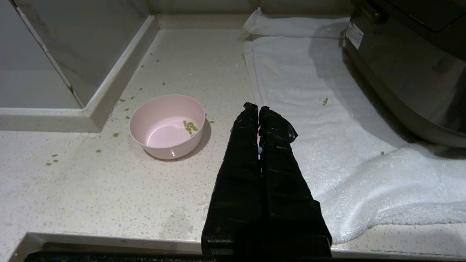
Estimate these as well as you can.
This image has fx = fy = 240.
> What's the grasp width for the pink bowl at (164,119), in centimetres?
About 12 centimetres.
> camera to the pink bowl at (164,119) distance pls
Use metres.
About 0.42 metres.
